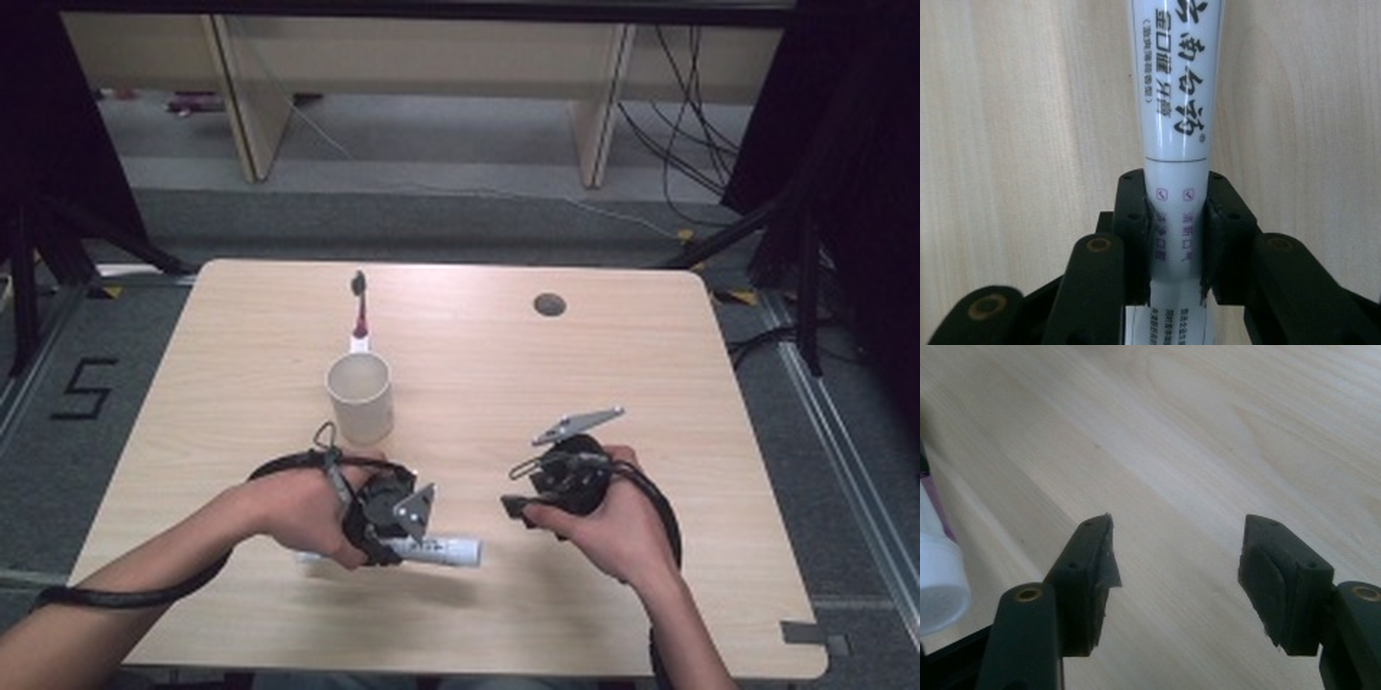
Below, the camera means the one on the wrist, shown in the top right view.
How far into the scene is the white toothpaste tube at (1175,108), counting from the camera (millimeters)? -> approximately 63 mm
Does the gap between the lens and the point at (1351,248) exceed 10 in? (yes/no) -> no
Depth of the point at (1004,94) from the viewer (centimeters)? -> approximately 14.5 cm
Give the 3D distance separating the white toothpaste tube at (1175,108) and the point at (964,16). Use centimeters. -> approximately 13.8 cm
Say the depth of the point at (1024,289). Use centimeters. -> approximately 14.8 cm
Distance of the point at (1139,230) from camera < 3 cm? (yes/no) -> no
